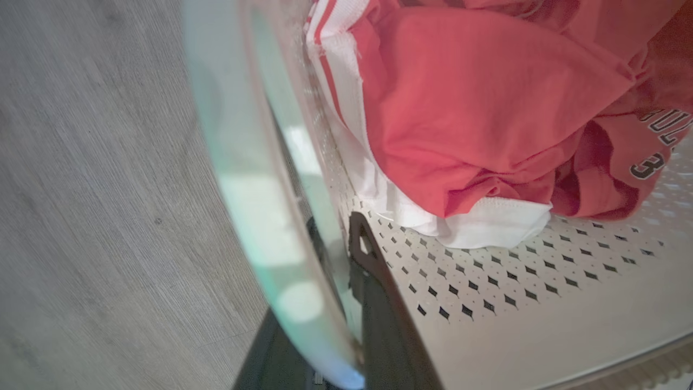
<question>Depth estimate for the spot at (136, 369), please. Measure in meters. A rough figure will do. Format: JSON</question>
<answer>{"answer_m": 0.45}</answer>
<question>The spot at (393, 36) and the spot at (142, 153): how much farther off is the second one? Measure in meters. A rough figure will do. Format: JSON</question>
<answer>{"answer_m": 0.19}</answer>
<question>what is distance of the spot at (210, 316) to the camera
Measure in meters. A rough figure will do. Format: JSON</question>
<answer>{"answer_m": 0.43}</answer>
